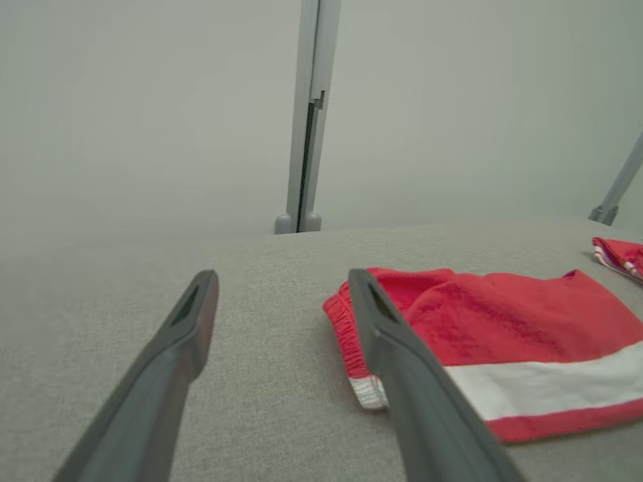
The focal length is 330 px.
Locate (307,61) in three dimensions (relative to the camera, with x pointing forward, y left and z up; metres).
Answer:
(0.633, 0.029, 0.339)

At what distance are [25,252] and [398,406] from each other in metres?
0.828

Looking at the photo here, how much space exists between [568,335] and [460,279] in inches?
2.87

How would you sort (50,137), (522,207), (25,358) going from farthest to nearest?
(522,207)
(50,137)
(25,358)

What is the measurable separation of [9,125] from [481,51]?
918mm

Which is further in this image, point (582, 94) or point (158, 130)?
point (582, 94)

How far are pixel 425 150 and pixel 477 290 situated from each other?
2.143ft

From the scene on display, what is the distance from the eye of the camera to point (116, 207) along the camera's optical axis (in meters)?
0.641

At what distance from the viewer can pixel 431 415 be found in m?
0.063

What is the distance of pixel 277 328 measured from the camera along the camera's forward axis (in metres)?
0.273

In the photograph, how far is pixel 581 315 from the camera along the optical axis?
24.1 centimetres

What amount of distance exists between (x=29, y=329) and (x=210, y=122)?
19.15 inches

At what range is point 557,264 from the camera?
16.96 inches

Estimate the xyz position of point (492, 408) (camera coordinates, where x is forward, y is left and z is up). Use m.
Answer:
(0.207, -0.106, -0.104)

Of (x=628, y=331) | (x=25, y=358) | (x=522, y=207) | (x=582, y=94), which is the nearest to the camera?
(x=25, y=358)

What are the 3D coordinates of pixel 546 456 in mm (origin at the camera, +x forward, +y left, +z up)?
(208, -142, -136)

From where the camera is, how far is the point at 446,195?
0.913m

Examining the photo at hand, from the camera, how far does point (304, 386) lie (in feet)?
0.745

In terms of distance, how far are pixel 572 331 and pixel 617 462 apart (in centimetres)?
8.9

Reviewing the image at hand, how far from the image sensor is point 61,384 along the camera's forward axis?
0.204 metres

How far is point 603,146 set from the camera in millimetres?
1002

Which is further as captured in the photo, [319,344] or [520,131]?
[520,131]
